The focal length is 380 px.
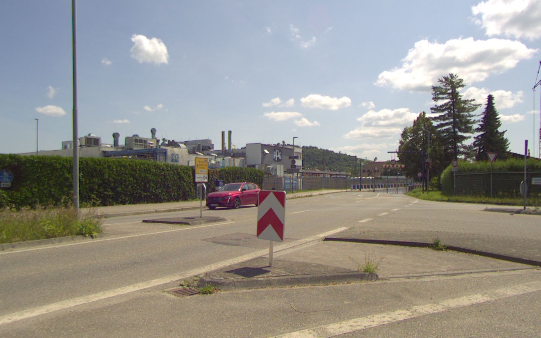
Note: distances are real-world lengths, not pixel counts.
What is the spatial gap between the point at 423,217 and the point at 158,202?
14.0 metres

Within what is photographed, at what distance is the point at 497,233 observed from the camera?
982cm

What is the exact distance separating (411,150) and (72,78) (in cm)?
6191

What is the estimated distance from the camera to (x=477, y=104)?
2713 inches

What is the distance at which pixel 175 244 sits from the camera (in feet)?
27.4

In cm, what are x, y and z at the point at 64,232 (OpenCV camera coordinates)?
(-488, 143, 871)

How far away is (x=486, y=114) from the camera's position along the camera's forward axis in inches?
2514

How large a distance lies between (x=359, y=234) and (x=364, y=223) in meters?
2.53

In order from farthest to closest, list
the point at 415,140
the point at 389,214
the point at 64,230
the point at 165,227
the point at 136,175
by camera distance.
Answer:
the point at 415,140 → the point at 136,175 → the point at 389,214 → the point at 165,227 → the point at 64,230

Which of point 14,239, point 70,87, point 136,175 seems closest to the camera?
point 14,239

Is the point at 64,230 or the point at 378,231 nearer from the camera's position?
the point at 64,230

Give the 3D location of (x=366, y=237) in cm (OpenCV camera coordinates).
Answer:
(223, 155, 915)

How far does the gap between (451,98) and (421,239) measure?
219ft

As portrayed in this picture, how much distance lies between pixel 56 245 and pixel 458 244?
825cm

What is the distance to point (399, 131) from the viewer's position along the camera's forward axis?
6706cm

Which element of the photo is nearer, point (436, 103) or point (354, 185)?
point (436, 103)

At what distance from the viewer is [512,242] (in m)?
8.49

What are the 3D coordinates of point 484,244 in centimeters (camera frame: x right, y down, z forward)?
(435, 149, 821)

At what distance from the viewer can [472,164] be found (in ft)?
102

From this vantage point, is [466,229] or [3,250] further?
[466,229]

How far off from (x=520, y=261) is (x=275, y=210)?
4534mm

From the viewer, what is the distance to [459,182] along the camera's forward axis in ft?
110

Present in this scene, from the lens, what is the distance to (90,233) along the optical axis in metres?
8.93
